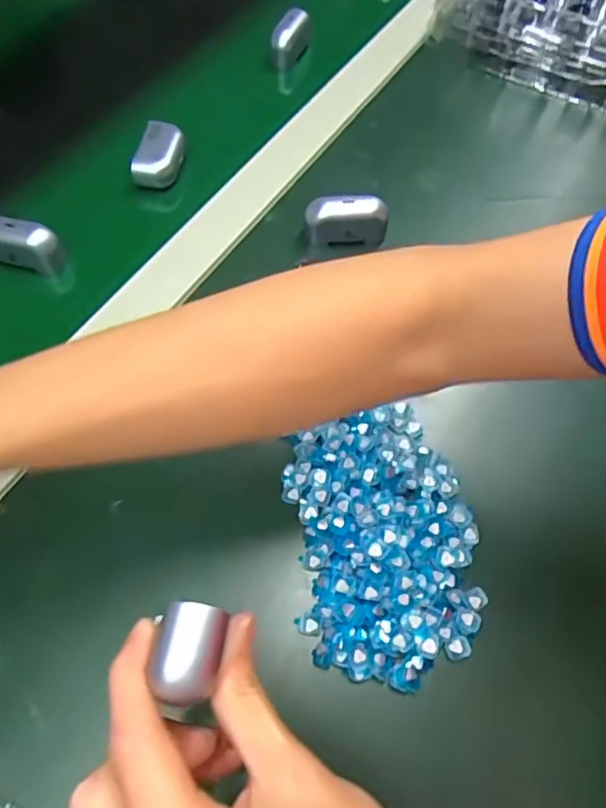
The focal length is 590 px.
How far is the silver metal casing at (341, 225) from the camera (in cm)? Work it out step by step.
Edge pixels: (304, 219), (388, 219)
True size ≈ 6.0 cm
Size in the image = 388 - 304 = 84 px
Depth = focal length · true size / size in the image = 590 · 6.0 / 84 = 42.1 cm
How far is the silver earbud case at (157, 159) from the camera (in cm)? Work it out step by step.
Edge pixels: (156, 120), (156, 190)
True size ≈ 5.4 cm
Size in the image = 190 - 120 = 70 px
Depth = focal length · true size / size in the image = 590 · 5.4 / 70 = 45.5 cm
